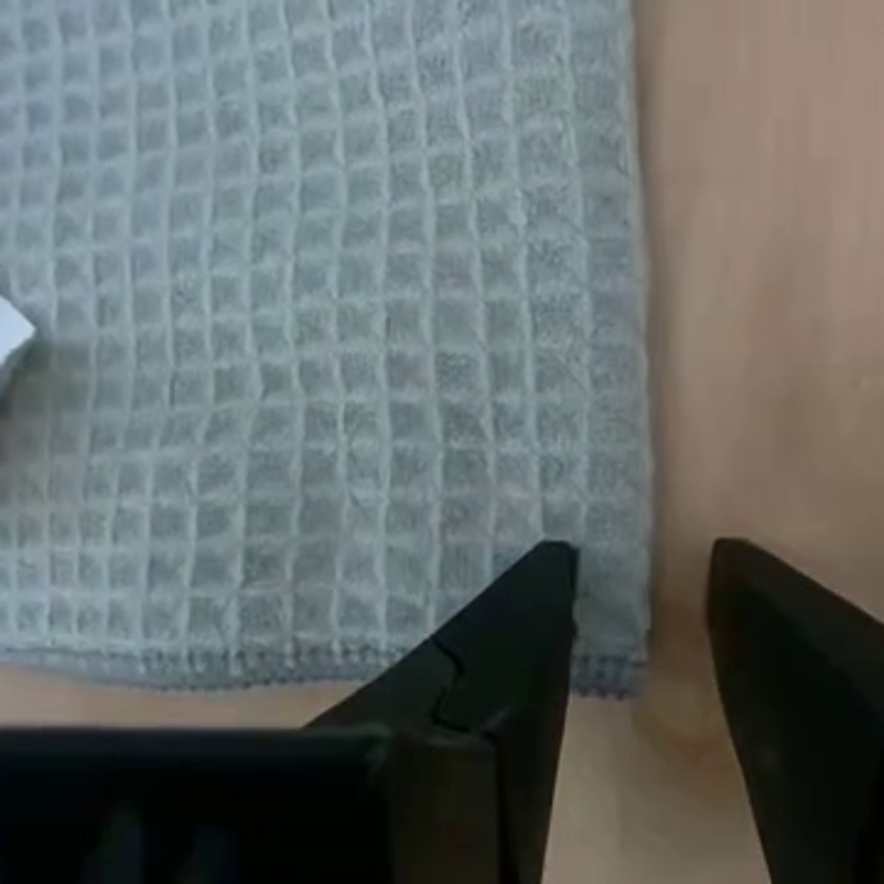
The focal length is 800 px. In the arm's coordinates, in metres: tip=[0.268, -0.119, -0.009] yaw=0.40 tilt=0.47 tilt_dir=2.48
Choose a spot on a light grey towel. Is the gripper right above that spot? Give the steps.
Light grey towel: pixel (288, 197)
Where the gripper would land: (632, 588)
Offset right in the image ≈ -0.051 m
Offset up in the image ≈ 0.059 m
Image right, in the arm's axes = (cos(yaw), sin(yaw)) = (cos(0.40), sin(0.40)) = (0.921, 0.389)
Image up, in the arm's axes = (-sin(yaw), cos(yaw)) = (-0.389, 0.921)
Move = offset right × image right + offset up × image up = -0.051 × (0.921, 0.389) + 0.059 × (-0.389, 0.921) = (-0.070, 0.035) m
Target = tip + move = (0.268, -0.119) + (-0.070, 0.035) = (0.198, -0.084) m
Length of the move = √((-0.070)² + 0.035²) = 0.078 m
Lined up (within 0.02 m)? 0.078 ≥ 0.02, so no
